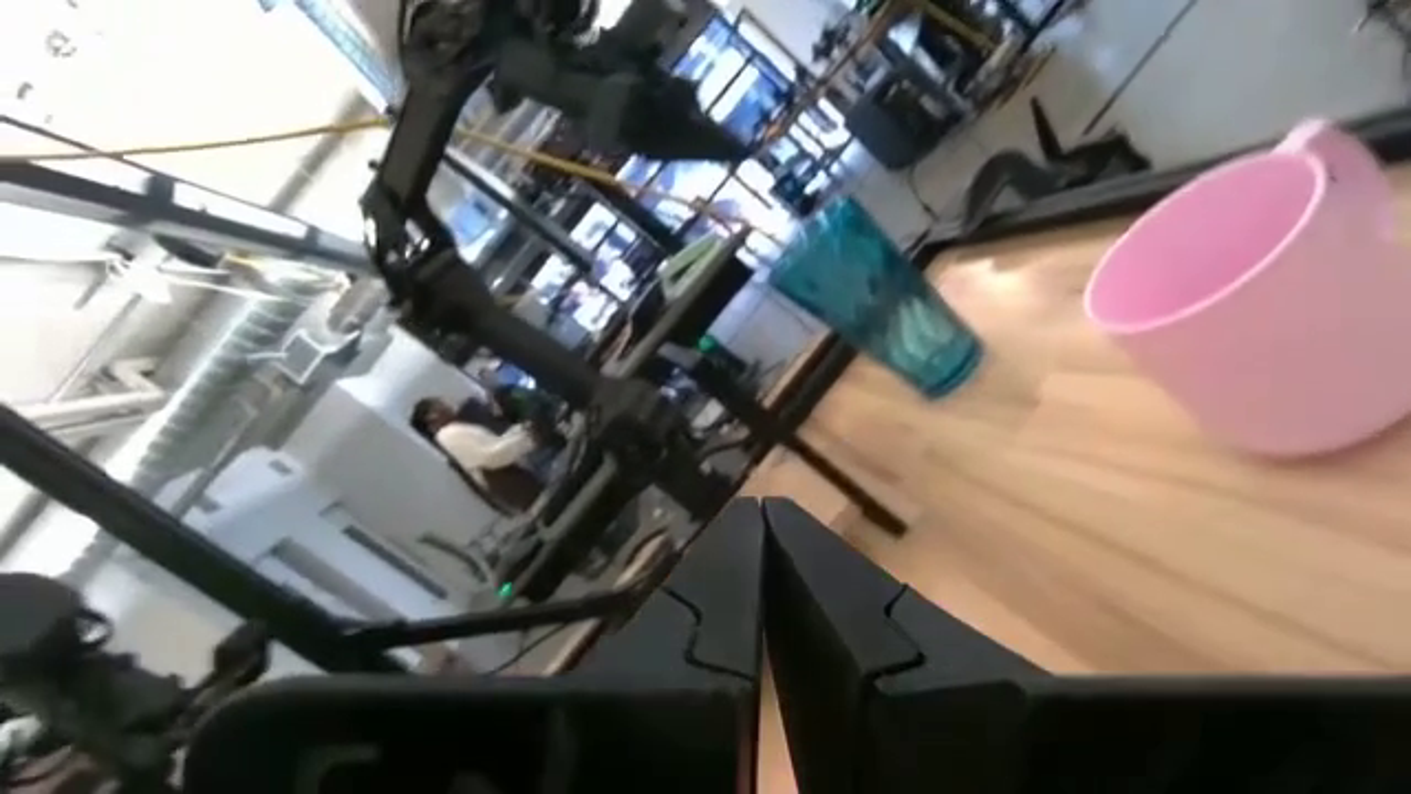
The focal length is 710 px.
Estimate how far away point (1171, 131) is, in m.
2.353
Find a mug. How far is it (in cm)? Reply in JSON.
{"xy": [1246, 296], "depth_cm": 23.3}
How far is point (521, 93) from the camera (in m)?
0.566
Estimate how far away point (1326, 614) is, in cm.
23.6
